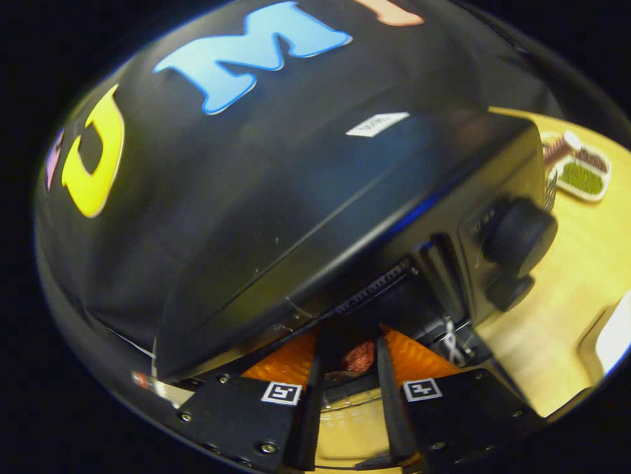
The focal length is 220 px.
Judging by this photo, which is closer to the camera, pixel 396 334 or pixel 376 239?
pixel 376 239

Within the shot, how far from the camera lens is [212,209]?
1.203ft

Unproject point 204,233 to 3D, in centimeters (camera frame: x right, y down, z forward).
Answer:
(-22.9, -0.9, 38.9)

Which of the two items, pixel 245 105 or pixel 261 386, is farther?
pixel 245 105

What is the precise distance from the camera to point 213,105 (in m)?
0.266

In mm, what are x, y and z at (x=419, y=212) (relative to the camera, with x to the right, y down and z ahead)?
(30, -9, 57)

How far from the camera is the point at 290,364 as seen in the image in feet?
0.277

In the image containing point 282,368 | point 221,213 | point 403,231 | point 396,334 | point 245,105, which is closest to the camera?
point 403,231

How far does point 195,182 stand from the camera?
33.0 centimetres

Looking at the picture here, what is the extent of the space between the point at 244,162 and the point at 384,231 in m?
0.337

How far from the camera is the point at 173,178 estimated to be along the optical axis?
31.8cm

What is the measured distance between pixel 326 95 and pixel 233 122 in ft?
0.535

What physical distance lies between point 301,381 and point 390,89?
0.445 m

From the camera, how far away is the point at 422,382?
5.4 cm

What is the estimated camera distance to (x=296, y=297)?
6.7 centimetres

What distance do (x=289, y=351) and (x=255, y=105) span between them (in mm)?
373

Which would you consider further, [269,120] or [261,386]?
[269,120]

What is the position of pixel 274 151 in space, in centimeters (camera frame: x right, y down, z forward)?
(-7.4, -16.4, 32.7)

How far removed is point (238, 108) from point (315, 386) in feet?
1.307

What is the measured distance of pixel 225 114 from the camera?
275mm

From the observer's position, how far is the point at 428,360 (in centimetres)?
7.4

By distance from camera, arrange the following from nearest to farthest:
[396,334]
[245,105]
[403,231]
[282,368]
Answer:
[403,231]
[282,368]
[396,334]
[245,105]

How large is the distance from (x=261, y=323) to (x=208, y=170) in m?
0.348
